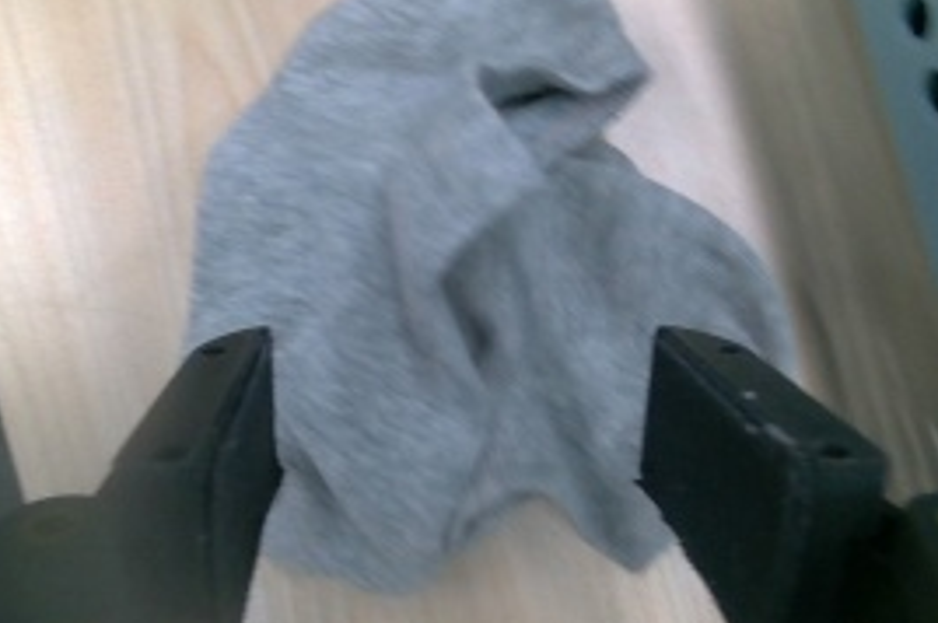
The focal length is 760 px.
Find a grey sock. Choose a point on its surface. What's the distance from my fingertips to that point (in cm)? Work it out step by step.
Where the fingertips would meet: pixel (454, 383), depth ~ 11.2 cm
Grey sock: pixel (460, 257), depth ~ 14.7 cm
Forward = object depth - fingertip depth = 14.7 - 11.2 = 3.5 cm
Right of the fingertips ~ 0.4 cm
Down from the fingertips ~ -2.2 cm
Straight-line distance = sqrt(forward**2 + right**2 + down**2) = sqrt(3.5**2 + 0.4**2 + (-2.2)**2) = 4.2 cm
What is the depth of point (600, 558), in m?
0.171
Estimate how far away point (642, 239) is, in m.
0.143
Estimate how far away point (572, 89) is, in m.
0.150
